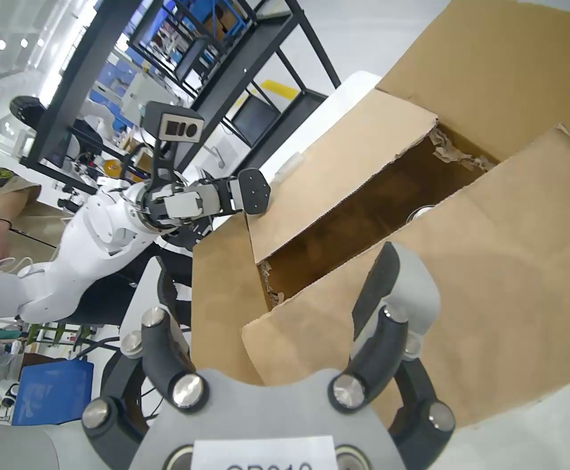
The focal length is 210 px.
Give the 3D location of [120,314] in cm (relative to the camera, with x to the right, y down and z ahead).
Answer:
(-57.2, 29.7, 77.3)

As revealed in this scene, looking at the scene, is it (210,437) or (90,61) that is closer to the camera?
(210,437)

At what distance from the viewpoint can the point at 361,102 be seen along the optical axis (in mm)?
254

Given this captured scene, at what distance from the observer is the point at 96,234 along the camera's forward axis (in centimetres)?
33.7

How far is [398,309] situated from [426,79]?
0.236 metres

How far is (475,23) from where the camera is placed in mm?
161

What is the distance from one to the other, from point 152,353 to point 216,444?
33mm

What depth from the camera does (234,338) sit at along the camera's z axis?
0.794 feet

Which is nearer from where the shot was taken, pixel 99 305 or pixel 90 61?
pixel 90 61

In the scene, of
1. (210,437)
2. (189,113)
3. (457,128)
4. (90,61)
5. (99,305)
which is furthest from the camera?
(99,305)

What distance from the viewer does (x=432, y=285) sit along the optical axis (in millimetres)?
77

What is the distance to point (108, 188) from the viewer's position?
316mm

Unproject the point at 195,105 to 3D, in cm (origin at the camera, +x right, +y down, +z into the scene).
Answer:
(-32.3, -50.0, 82.5)

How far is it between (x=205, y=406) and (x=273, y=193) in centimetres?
26.1

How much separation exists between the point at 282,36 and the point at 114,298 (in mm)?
1004

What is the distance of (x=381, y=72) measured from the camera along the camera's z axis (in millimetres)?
1245

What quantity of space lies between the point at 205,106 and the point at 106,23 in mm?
348

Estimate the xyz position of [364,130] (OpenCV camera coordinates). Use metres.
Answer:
(0.093, -0.111, 0.228)

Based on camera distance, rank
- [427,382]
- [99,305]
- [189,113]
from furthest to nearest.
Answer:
[99,305], [189,113], [427,382]

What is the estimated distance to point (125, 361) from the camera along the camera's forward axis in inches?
2.88

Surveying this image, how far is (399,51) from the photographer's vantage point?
121.4 centimetres

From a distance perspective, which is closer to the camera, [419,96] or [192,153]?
[419,96]

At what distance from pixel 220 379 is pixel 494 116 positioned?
0.234 metres
